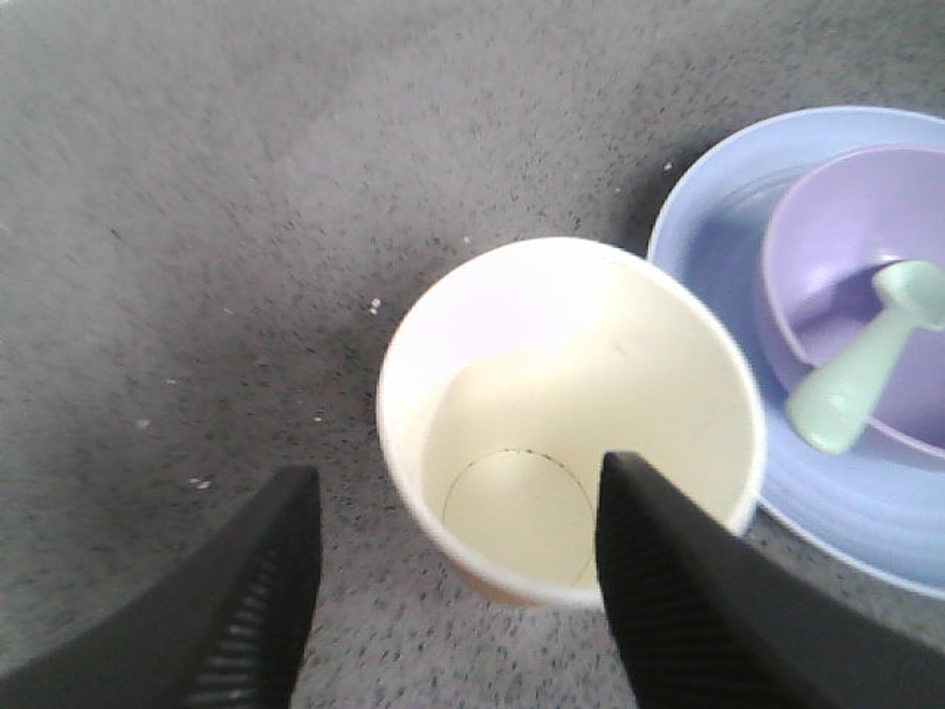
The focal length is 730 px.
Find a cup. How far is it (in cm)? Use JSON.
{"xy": [555, 353], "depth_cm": 21.4}
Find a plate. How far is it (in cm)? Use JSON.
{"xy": [871, 510], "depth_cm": 27.7}
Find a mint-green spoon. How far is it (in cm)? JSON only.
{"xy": [832, 405], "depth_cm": 22.9}
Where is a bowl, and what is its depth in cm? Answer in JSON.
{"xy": [867, 210], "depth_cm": 31.2}
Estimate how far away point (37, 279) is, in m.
0.34
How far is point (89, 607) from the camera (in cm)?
27.3
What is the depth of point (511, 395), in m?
0.24
